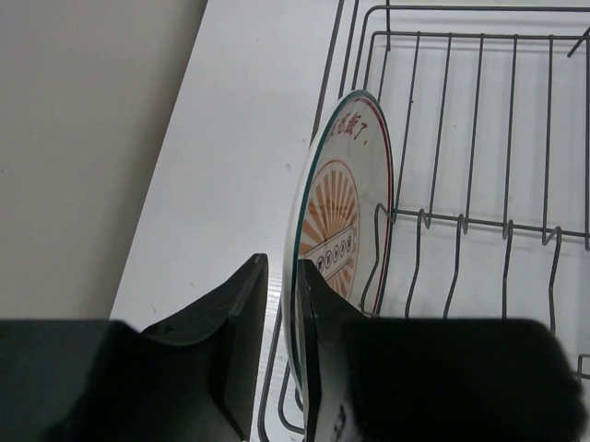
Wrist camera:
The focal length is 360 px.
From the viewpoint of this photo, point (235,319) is 8.2 cm away.
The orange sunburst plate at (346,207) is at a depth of 23.6 cm.
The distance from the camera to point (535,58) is 35.7 cm.
